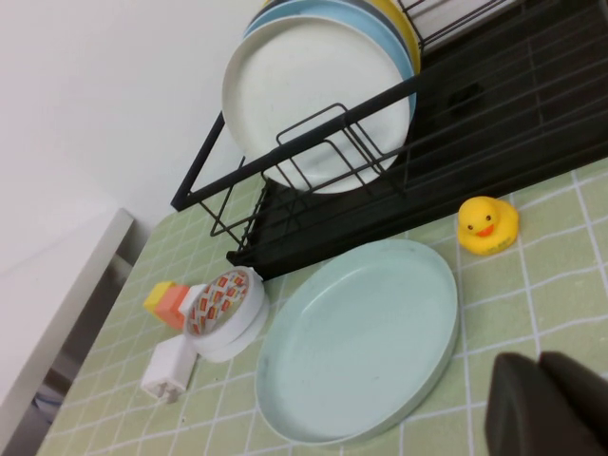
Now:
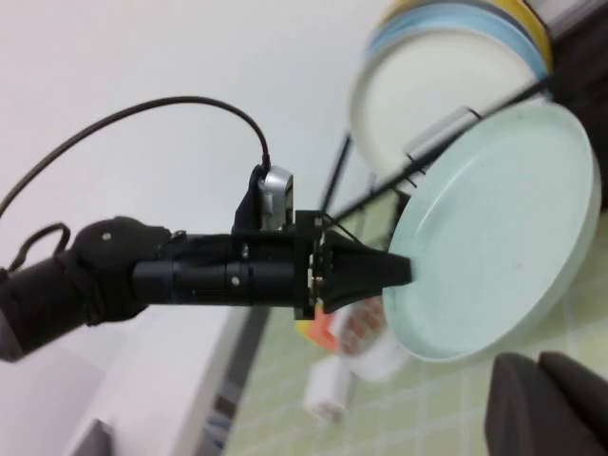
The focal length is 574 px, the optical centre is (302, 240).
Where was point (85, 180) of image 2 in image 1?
out of view
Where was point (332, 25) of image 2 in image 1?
out of view
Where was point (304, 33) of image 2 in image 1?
[189, 1]
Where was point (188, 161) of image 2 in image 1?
[46, 115]
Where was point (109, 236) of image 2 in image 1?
moved
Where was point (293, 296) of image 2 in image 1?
moved
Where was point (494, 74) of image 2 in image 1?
[368, 75]
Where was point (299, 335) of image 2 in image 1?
[147, 313]
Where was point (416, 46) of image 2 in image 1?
[299, 33]
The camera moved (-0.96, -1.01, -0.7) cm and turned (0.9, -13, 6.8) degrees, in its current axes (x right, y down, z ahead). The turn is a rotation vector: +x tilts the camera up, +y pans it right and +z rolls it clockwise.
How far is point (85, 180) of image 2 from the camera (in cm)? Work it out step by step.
Same point in image 1: out of view, so can't triangulate
Depth by eye: about 108.3 cm
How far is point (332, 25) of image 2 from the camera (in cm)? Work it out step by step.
Same point in image 1: out of view, so can't triangulate
Depth by eye: about 73.4 cm
